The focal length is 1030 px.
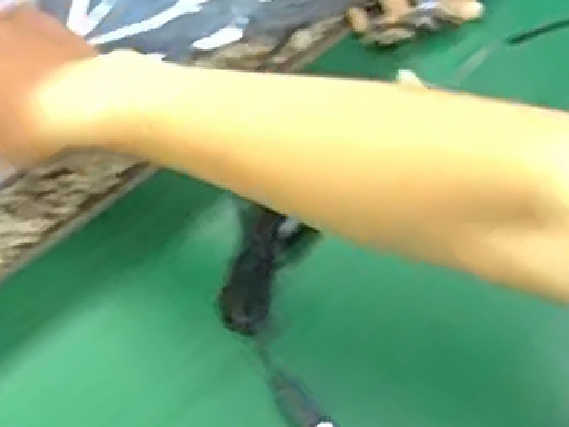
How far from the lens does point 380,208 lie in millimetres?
436

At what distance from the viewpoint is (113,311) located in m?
0.634

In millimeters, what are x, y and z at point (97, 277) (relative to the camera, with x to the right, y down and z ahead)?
(-111, 38, 633)

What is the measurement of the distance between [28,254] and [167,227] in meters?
0.082

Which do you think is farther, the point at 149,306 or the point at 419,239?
the point at 149,306

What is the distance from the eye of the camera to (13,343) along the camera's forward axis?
0.633 metres

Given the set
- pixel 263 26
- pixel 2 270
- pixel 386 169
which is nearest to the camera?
pixel 386 169

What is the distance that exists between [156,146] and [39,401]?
208 millimetres

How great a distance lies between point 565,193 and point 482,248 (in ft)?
0.177

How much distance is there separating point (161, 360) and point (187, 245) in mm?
70

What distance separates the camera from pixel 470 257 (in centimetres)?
42.5

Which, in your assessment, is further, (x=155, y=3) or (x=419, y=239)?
(x=155, y=3)

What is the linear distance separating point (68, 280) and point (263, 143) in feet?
0.722

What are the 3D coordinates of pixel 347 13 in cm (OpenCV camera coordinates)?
(4.1, -12.8, 65.3)

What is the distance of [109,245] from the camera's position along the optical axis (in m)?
0.629

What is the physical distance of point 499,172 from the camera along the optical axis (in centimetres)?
38.6

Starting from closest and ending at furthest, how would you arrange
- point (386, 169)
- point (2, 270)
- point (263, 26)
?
point (386, 169), point (2, 270), point (263, 26)

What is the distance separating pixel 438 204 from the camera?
416 mm

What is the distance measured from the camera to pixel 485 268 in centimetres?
42.6

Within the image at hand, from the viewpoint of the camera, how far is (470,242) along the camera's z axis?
41.9cm

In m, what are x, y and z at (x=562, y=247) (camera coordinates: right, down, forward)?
(0.106, 0.013, 0.392)

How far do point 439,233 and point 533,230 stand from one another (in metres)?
0.044
